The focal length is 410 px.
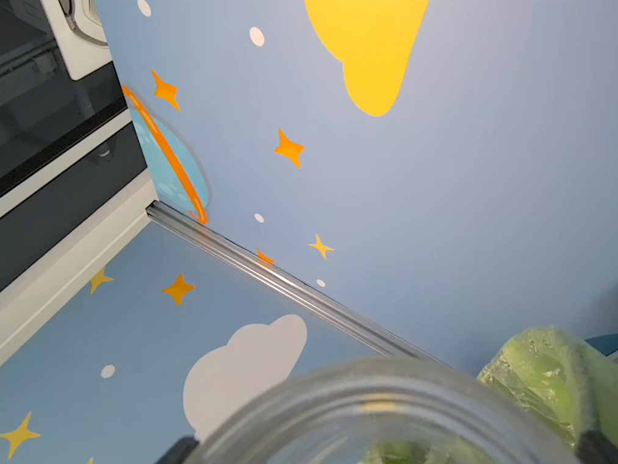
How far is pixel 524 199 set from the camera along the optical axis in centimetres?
45.9

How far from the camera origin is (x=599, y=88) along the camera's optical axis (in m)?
0.33

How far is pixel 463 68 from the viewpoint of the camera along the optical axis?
0.40 metres

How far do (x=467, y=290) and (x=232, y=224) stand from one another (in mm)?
484

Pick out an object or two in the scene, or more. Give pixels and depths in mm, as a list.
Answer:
- green bag (613,411): 190 mm

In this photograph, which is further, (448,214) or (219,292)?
(219,292)

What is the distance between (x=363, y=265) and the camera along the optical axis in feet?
2.40

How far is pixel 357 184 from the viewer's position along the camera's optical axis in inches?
23.96

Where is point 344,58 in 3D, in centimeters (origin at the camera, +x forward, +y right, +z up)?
(47.5, 4.5, 18.7)

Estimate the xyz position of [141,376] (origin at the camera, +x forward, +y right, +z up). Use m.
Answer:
(0.803, -0.294, -0.242)

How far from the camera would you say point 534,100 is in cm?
37.5

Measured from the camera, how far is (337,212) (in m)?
0.68

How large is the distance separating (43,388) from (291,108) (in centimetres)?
62.1

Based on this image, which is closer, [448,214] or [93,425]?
[448,214]

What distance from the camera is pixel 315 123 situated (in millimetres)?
573

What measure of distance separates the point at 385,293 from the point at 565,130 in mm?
444

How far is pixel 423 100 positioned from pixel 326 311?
1.719ft

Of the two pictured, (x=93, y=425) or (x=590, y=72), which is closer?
(x=590, y=72)
